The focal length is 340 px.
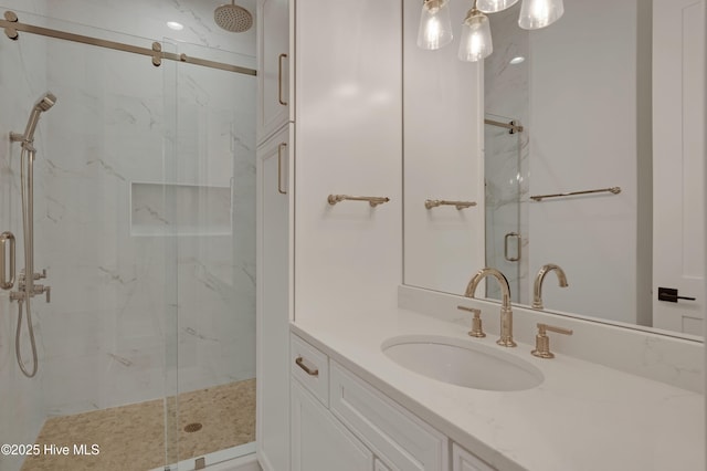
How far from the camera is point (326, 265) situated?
4.40ft

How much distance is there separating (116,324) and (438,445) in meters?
2.32

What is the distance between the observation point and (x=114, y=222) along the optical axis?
218 centimetres

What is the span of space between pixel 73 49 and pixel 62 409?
2.18 meters

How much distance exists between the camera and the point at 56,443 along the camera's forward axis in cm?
179

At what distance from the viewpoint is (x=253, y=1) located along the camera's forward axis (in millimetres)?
2385

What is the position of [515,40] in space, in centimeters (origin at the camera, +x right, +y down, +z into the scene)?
(53, -63, 110)

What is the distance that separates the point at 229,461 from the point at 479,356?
4.59ft

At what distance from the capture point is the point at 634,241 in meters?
0.79

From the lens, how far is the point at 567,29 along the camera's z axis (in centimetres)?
94

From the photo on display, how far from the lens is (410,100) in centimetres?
152

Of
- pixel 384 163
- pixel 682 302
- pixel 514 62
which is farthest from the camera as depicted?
pixel 384 163

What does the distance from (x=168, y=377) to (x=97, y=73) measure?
1.94 m

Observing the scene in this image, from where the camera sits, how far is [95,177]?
2.14 m

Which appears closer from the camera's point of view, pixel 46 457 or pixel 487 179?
pixel 487 179

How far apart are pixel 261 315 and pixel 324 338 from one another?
0.73 m

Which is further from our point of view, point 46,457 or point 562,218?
point 46,457

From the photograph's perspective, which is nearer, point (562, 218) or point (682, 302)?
point (682, 302)

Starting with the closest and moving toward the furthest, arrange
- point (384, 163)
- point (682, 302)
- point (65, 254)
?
point (682, 302), point (384, 163), point (65, 254)

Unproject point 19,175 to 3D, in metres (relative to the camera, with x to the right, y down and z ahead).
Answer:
(-1.74, -0.31, 1.75)

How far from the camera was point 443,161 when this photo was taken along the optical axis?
146 cm

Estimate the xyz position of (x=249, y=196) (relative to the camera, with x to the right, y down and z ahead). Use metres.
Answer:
(-0.73, -0.27, 2.37)

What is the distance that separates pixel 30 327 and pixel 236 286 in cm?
107
